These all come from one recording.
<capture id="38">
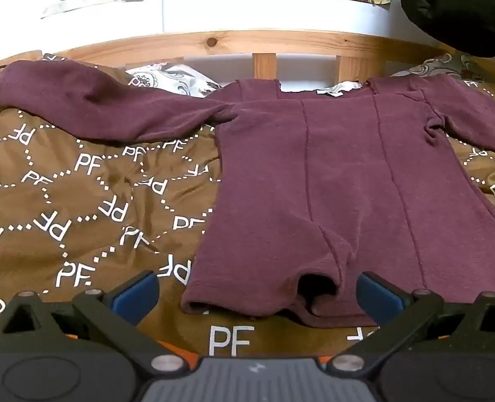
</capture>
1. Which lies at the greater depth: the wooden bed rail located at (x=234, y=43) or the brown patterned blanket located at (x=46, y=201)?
wooden bed rail
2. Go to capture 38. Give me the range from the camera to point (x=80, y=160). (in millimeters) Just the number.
330
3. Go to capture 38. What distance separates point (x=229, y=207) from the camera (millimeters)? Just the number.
335
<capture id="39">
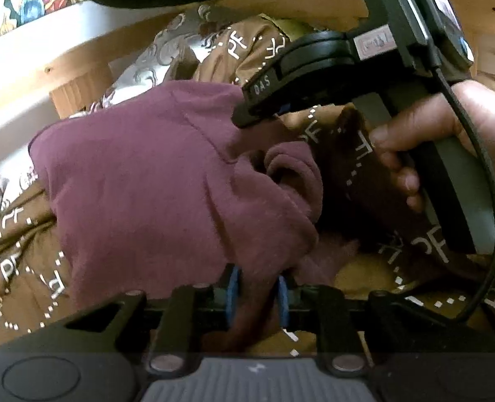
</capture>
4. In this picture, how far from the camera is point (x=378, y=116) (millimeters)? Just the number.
152
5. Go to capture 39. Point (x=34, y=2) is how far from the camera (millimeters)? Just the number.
377
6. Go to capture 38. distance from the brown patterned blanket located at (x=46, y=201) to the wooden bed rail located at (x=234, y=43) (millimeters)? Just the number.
471
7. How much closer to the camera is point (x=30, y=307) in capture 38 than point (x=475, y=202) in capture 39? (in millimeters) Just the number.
40
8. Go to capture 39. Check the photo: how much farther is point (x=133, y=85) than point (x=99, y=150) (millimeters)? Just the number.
202
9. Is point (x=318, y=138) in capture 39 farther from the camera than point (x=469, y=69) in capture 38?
no
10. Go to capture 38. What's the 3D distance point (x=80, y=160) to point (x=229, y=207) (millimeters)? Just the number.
188
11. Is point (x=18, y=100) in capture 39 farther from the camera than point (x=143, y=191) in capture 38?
yes
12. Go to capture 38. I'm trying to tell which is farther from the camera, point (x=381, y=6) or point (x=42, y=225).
point (x=381, y=6)
